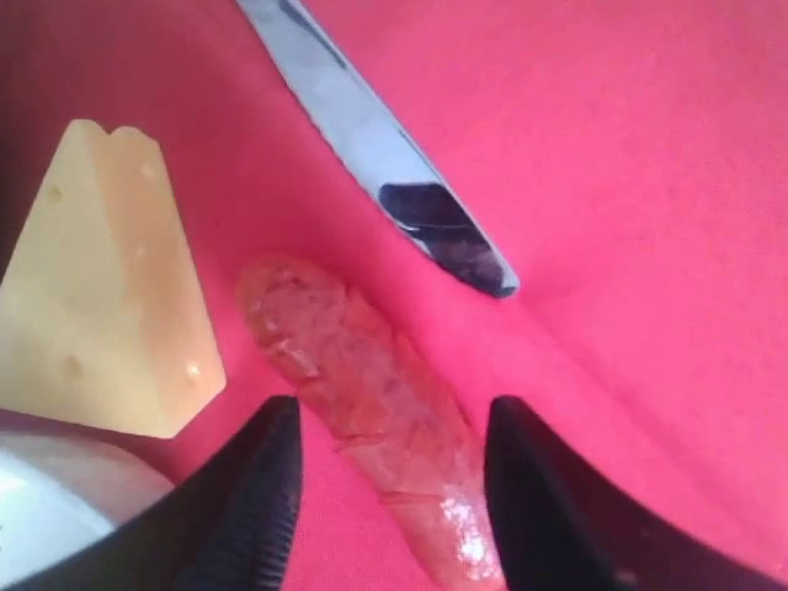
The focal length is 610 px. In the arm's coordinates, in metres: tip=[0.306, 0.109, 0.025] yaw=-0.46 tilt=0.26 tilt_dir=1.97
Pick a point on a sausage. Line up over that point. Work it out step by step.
Sausage: pixel (357, 369)
Spot straight below the gripper: (400, 406)
Gap right in the image ≈ -0.010 m
Gap up in the image ≈ 0.007 m
Image right, in the arm's axes = (cos(yaw), sin(yaw)) = (cos(-0.46), sin(-0.46)) = (0.896, -0.444)
Image up, in the arm's axes = (-sin(yaw), cos(yaw)) = (0.444, 0.896)
Move = gap right · image right + gap up · image up = -0.010 · (0.896, -0.444) + 0.007 · (0.444, 0.896) = (-0.006, 0.011) m
Target = tip + move = (0.306, 0.109) + (-0.006, 0.011) = (0.300, 0.120) m
Length of the move = √((-0.006)² + 0.011²) = 0.013 m
Lined up before the move (within 0.02 m)? 0.013 < 0.02, so yes
